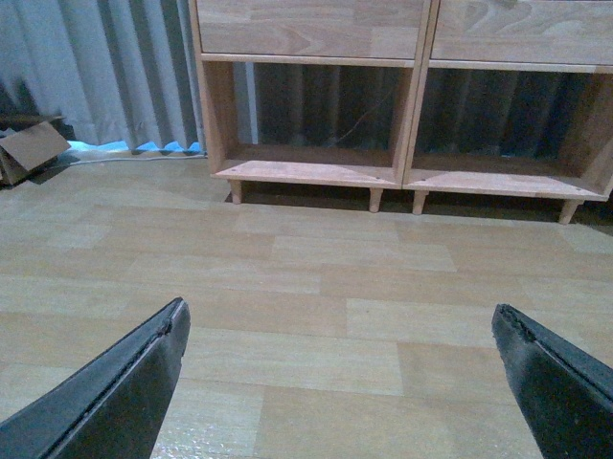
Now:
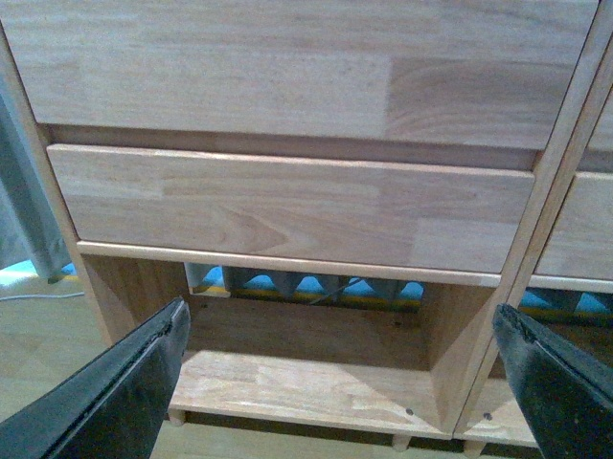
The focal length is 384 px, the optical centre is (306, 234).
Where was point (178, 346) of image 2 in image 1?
on the gripper
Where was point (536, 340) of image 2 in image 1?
on the gripper
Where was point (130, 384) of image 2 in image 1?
on the gripper
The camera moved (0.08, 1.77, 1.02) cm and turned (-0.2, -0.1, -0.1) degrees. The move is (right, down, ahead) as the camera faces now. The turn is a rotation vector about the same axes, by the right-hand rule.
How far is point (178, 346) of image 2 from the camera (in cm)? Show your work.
In image 1: it moves with the camera, so can't triangulate
Depth: about 9.4 cm
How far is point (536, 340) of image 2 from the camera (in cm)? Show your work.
In image 1: it moves with the camera, so can't triangulate
Depth: about 8.4 cm
